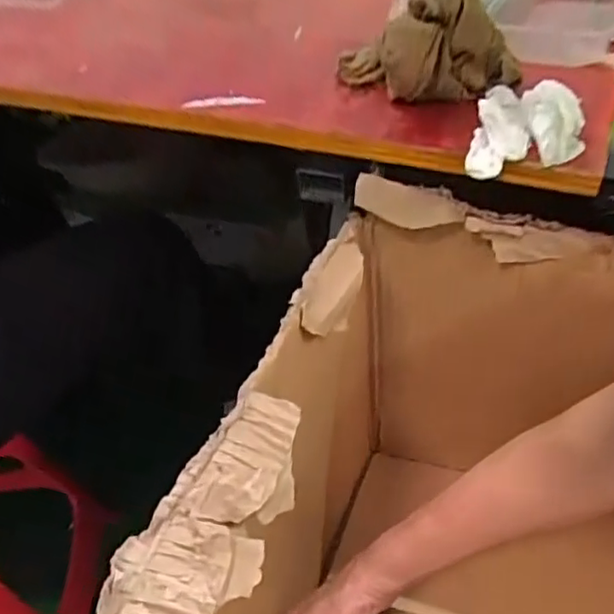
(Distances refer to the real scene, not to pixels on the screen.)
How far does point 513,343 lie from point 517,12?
28.9 cm

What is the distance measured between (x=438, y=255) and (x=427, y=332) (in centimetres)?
8.3

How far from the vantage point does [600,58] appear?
52.2cm

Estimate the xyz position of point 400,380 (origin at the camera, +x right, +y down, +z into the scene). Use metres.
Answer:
(0.089, 0.070, 0.582)

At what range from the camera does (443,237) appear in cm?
46.3

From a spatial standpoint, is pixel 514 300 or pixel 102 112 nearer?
pixel 514 300

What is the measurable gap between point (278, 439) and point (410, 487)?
1.184ft

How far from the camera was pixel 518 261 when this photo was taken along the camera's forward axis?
1.515 ft

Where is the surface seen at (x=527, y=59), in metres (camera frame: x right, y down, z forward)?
(0.171, -0.184, 0.504)

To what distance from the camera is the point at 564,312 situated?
18.82 inches

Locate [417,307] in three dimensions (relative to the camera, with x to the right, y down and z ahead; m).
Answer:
(0.091, 0.002, 0.513)

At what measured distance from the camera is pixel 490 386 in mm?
556

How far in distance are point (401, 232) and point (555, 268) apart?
11.7 cm

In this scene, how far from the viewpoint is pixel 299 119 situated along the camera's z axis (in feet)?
1.602

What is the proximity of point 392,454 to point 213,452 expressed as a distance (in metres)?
0.373

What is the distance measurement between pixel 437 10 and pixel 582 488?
328mm

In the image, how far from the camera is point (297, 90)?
52.0 centimetres

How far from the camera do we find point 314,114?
19.14 inches

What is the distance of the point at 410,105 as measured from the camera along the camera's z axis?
480 millimetres
